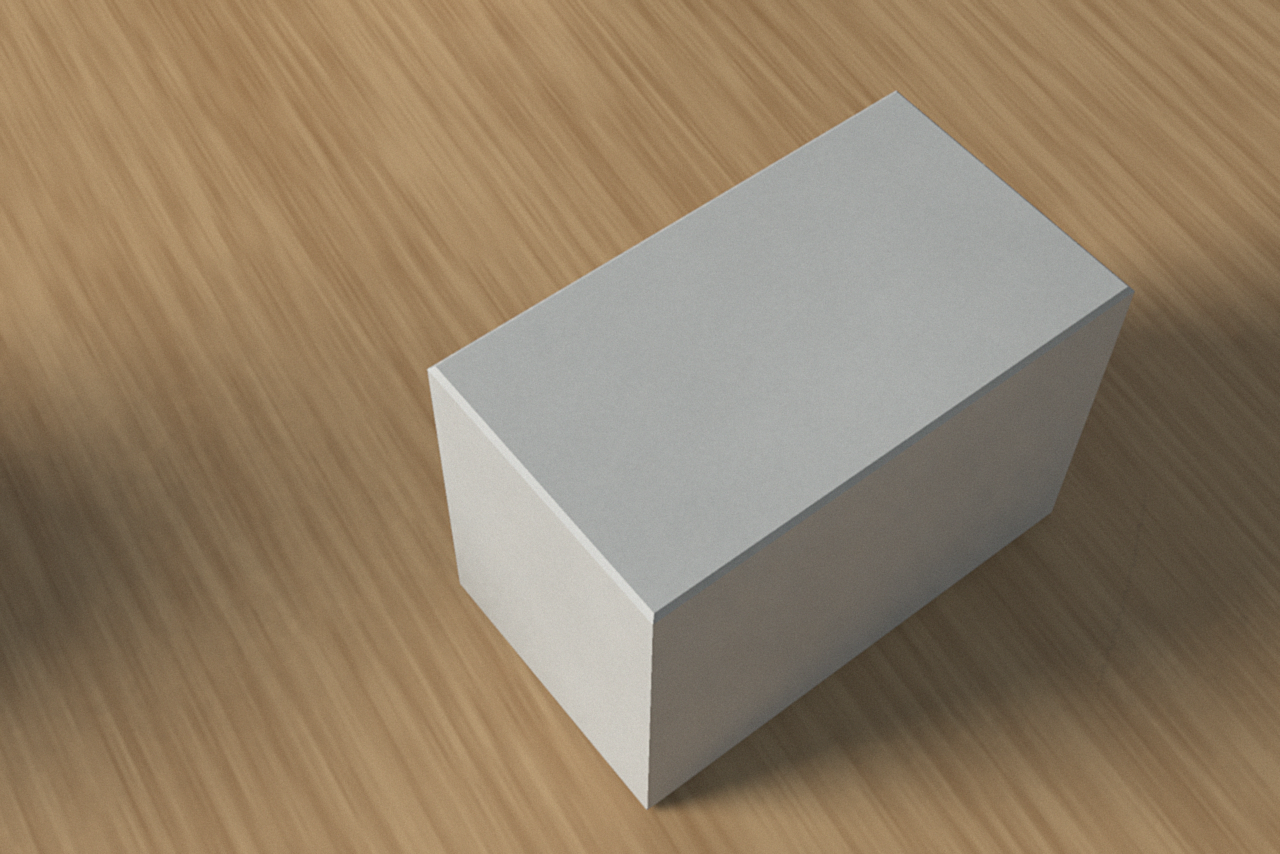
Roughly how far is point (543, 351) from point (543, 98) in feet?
0.387

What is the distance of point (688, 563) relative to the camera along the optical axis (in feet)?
0.702

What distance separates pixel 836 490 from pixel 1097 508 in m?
0.083

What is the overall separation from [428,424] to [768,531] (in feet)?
0.309

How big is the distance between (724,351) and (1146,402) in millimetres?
100

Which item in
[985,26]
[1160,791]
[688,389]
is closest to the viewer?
[688,389]

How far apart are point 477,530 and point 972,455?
7.0 centimetres

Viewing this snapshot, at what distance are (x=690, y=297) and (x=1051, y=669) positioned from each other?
3.33 inches

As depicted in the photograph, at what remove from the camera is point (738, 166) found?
1.077 feet

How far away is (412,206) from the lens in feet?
1.057

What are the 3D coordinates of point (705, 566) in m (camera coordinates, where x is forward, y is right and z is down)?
(0.214, 0.008, 0.017)

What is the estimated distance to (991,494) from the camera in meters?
0.259

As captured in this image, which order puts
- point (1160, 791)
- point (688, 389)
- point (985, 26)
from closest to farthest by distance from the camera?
point (688, 389) < point (1160, 791) < point (985, 26)

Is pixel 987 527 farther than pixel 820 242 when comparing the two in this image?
Yes

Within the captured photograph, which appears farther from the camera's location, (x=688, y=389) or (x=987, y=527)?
(x=987, y=527)

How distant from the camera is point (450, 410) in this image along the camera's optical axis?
0.762 ft

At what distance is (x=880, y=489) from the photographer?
0.750 ft

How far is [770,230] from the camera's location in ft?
0.799

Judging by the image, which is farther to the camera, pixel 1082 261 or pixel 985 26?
pixel 985 26

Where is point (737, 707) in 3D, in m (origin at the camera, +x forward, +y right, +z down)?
(0.251, 0.014, 0.039)

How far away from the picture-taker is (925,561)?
26.1 centimetres

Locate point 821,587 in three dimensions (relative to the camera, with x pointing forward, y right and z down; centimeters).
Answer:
(24.0, 2.4, 2.1)

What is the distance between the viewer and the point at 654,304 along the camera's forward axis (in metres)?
0.236
